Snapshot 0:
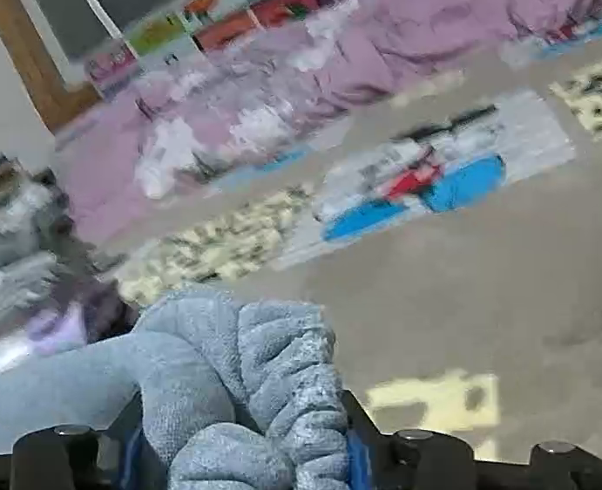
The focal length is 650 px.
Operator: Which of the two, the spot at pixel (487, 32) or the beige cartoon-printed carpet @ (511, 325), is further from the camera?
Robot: spot at pixel (487, 32)
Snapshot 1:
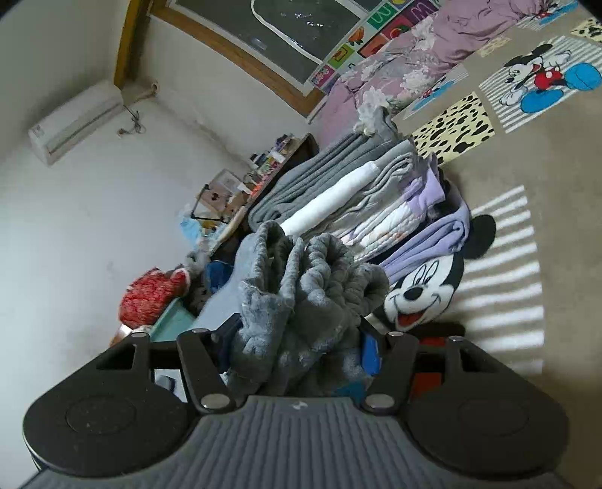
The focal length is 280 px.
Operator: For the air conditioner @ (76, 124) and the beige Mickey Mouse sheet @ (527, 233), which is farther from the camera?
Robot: air conditioner
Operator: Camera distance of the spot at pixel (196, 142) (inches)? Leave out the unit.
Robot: 77.9
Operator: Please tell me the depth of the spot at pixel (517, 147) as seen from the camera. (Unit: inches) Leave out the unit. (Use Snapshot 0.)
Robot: 22.7
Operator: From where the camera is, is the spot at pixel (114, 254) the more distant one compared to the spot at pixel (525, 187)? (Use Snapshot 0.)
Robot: yes
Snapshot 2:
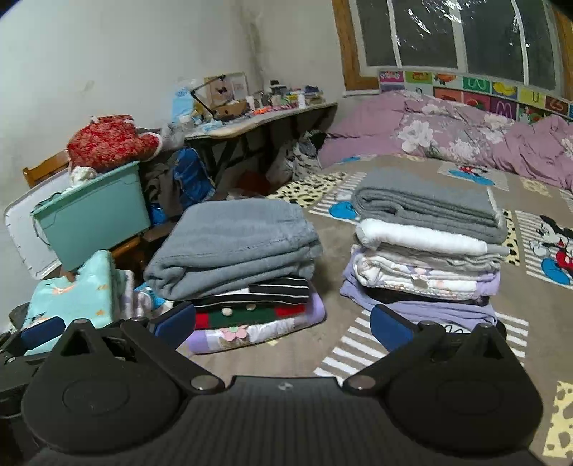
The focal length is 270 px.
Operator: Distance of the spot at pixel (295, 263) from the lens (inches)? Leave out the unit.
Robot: 14.4
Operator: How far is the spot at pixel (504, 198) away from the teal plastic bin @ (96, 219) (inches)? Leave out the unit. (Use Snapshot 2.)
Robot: 57.2
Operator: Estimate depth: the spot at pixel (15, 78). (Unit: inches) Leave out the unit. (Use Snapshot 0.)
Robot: 71.7
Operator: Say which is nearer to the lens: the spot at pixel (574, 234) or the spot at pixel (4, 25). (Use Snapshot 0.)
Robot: spot at pixel (574, 234)
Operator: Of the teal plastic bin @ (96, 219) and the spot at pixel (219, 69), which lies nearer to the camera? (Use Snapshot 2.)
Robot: teal plastic bin @ (96, 219)
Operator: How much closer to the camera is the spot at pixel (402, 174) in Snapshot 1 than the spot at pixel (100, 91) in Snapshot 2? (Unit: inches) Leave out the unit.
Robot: 26.9
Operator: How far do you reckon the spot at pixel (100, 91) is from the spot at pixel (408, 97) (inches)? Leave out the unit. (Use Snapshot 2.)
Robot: 63.9
